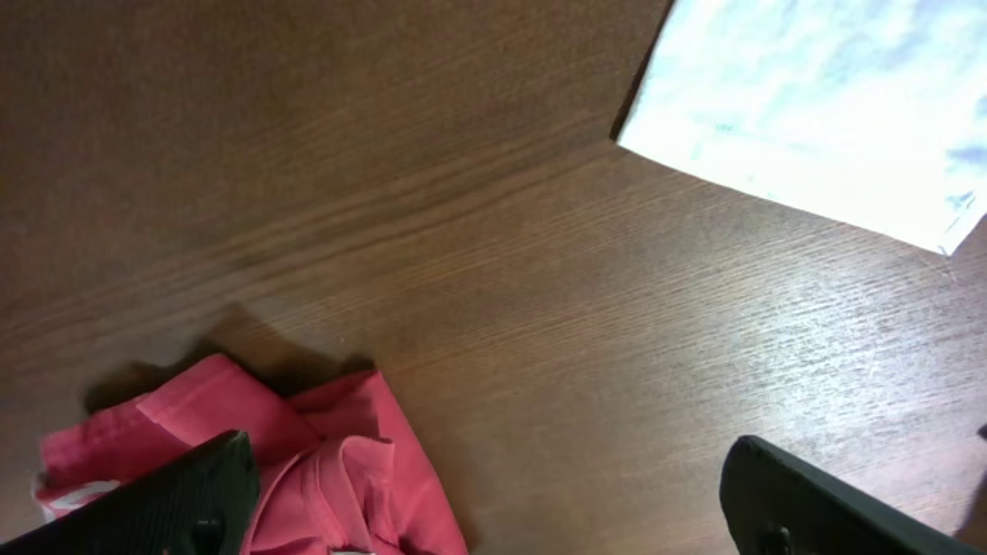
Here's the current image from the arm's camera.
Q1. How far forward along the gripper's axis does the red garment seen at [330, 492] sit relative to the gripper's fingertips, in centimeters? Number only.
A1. 10.6

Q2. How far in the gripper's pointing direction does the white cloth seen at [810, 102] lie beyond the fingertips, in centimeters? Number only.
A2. 17.1

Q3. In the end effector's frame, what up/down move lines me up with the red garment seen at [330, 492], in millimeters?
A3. down 127

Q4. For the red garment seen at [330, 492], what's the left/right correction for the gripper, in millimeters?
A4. left 78

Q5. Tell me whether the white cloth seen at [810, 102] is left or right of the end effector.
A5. right

